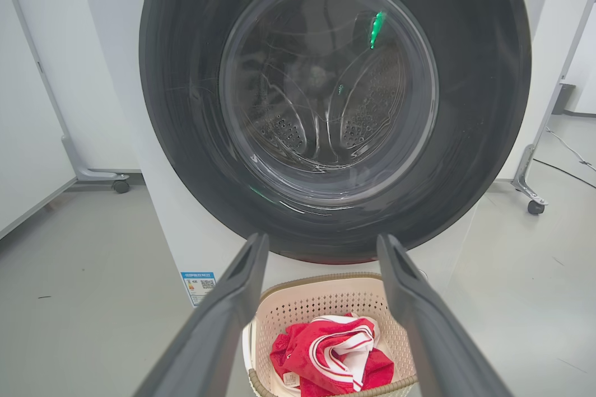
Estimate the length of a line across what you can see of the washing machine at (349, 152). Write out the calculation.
True span ~ 53.1 cm
Edges: (136, 152), (508, 152)
Span in the image = 508 - 136 = 372 px
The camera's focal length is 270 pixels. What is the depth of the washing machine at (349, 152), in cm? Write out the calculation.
Distance = focal length * true span / span in the image = 270 * 53.1 / 372 = 38.5 cm
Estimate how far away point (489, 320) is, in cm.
62.2
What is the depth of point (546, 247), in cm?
86.0
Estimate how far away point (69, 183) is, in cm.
96.3
